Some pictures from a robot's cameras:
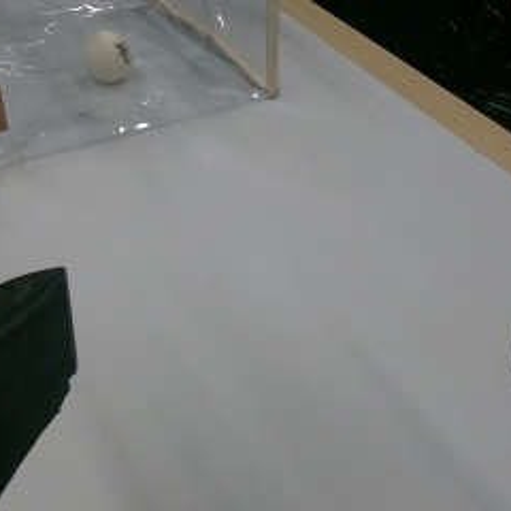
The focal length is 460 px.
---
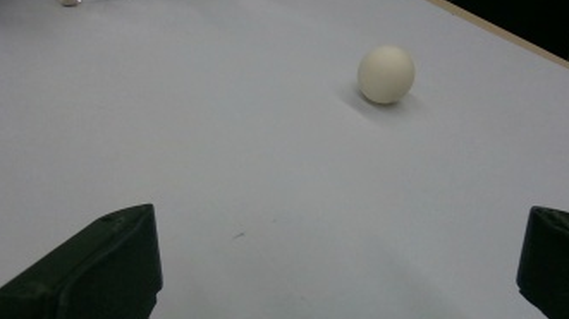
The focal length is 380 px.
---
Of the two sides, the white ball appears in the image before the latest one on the left.
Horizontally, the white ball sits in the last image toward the right.
